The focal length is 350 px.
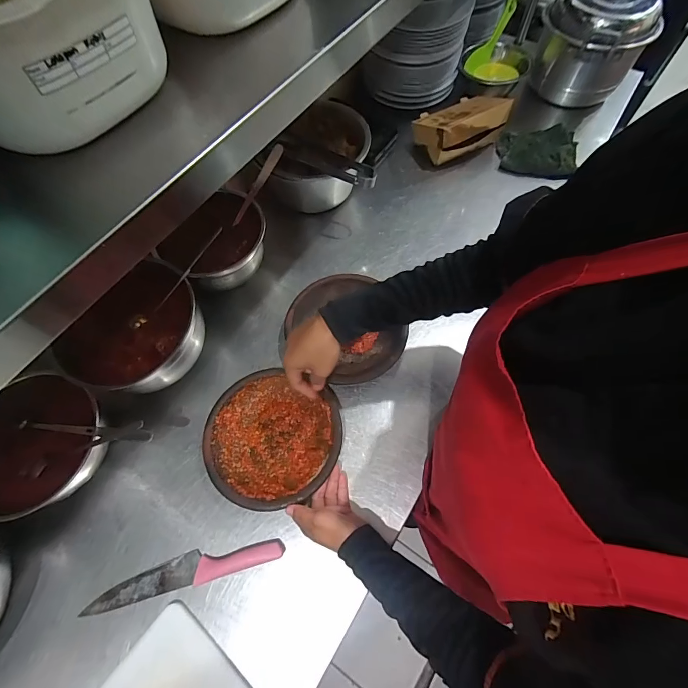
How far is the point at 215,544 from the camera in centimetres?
49.4

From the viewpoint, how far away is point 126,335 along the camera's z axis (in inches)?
20.73

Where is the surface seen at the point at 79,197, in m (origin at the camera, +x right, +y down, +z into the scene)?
(-0.226, -0.126, 0.303)

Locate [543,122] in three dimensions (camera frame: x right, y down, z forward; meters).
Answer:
(0.489, -0.542, 0.871)

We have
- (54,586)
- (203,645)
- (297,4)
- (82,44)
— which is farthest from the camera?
(54,586)

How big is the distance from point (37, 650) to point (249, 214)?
0.690m

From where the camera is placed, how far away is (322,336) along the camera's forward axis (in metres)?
0.416

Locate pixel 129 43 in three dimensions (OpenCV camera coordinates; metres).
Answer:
(-0.157, -0.221, 0.261)

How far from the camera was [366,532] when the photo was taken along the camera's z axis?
1.451 feet

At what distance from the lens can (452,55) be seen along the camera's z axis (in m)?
0.756

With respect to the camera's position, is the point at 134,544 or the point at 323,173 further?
the point at 323,173

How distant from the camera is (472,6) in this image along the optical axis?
2.430 feet

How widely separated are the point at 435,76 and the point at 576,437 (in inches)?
34.28

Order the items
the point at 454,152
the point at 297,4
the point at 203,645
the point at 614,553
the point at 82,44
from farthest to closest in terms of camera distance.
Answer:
the point at 454,152 > the point at 203,645 > the point at 297,4 > the point at 82,44 > the point at 614,553

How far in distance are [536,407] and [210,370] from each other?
532 mm

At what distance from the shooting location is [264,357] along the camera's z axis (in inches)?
24.31

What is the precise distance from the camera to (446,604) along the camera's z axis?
0.365 meters

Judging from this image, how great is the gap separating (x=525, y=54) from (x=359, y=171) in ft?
1.865

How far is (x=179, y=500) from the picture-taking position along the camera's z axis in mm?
521

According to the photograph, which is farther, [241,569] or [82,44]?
[241,569]

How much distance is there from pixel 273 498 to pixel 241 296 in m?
0.374

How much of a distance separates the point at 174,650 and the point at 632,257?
1.999ft
